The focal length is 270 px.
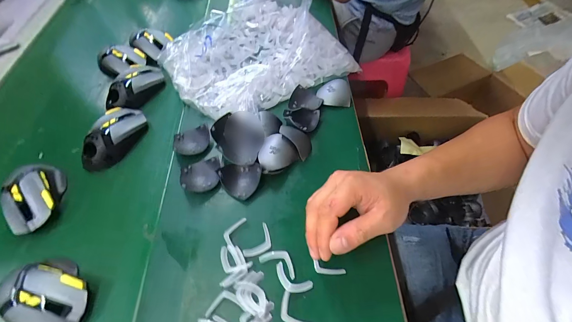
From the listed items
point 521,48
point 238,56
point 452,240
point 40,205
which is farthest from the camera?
point 521,48

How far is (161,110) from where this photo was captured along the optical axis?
0.487 meters

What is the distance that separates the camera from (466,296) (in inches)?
13.73

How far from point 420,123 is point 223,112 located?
66.5 centimetres

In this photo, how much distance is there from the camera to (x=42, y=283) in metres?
0.304

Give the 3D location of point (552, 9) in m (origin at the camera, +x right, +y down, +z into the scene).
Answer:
(1.425, -0.809, 1.449)

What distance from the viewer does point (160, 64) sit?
0.533m

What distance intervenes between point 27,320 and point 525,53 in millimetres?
1778

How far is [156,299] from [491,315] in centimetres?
38.8

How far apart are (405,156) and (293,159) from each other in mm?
585

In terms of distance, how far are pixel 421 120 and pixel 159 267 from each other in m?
0.819

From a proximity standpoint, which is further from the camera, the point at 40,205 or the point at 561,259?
the point at 40,205

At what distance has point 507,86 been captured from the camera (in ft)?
3.719

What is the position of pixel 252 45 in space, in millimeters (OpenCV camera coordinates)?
(-68, -236, 556)

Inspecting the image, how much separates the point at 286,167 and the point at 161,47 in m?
0.374

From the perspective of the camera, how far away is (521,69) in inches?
43.95

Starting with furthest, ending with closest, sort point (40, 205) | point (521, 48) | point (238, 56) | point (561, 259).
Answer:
point (521, 48) → point (238, 56) → point (40, 205) → point (561, 259)

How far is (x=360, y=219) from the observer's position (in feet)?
0.941

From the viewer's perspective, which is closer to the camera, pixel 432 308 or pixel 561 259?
pixel 561 259

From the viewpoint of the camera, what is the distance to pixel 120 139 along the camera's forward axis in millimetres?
430

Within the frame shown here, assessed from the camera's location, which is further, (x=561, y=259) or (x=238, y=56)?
(x=238, y=56)

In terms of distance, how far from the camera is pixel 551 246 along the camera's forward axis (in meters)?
0.259

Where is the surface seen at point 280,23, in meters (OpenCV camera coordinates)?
(-0.011, -0.287, 0.567)
